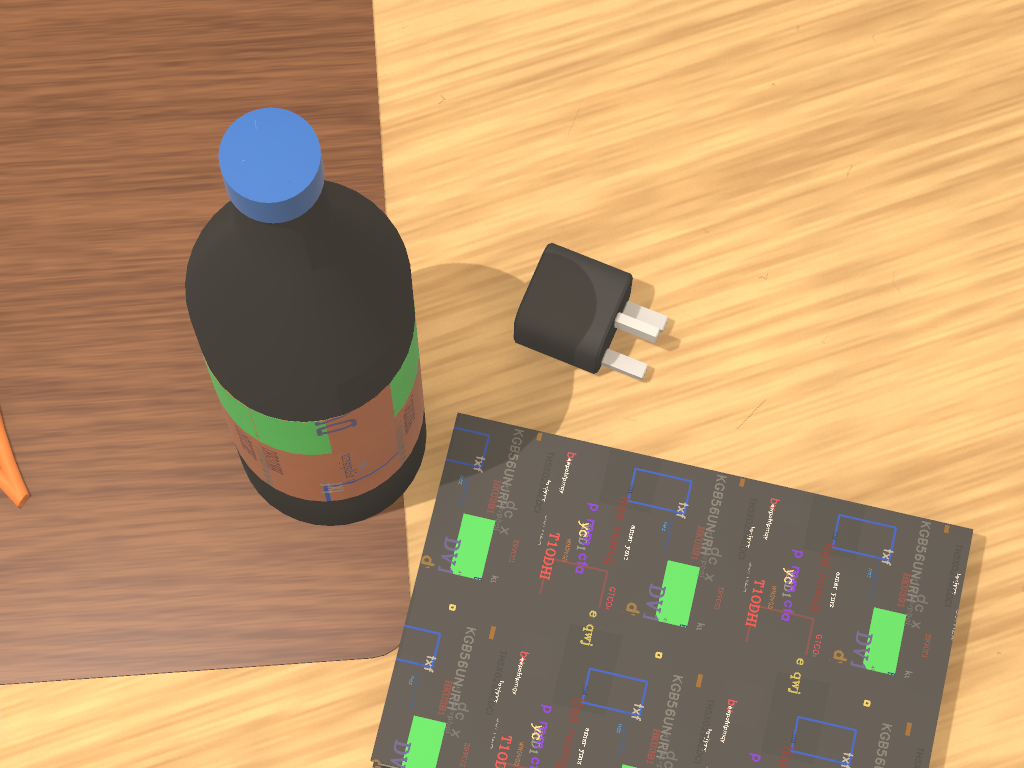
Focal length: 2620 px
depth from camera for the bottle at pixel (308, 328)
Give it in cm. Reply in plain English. I'd say 84.4 centimeters.
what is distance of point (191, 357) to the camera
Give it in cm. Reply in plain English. The depth is 106.5 centimeters.
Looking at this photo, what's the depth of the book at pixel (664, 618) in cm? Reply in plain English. It's 101.9 centimeters away.
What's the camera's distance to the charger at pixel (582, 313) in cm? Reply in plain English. Approximately 103.6 centimeters.
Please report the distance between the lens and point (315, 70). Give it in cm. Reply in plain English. It's 110.2 centimeters away.
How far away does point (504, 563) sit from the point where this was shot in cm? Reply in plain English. Around 102.5 centimeters.
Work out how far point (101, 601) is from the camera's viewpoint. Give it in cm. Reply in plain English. Close to 103.6 centimeters.
